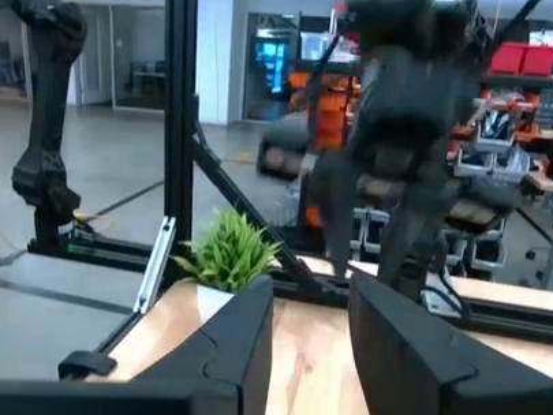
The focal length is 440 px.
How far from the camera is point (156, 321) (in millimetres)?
599

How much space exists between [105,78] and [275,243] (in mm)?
4930

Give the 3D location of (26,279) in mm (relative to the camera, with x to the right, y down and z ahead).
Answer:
(-1259, 361, 2177)

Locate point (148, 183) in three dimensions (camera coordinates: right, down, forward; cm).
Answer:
(-102.6, -18.9, 350.9)

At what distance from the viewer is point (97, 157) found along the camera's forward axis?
4089 millimetres

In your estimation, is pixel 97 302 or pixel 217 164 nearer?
pixel 217 164

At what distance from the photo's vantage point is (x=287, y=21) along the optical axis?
456.9 cm

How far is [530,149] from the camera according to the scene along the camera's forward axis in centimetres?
216.6

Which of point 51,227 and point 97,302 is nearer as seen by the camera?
point 51,227

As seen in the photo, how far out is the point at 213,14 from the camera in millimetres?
4595

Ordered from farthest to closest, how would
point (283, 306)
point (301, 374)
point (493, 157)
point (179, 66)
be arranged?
point (493, 157), point (283, 306), point (179, 66), point (301, 374)

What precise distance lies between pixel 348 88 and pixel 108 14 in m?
3.564

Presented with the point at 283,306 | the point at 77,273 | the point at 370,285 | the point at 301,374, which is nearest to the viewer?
the point at 370,285

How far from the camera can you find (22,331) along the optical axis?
5.817 feet

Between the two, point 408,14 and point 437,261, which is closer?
point 408,14

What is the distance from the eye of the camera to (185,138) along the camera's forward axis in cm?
63.5

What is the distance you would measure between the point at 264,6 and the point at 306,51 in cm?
247.0

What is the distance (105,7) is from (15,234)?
3.117 m

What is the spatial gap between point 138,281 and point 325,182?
82.95 inches

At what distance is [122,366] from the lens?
505mm

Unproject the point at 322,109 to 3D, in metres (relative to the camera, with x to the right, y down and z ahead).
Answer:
(0.252, -0.534, 2.449)

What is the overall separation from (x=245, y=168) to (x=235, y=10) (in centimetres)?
194.8

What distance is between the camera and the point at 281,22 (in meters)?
4.579
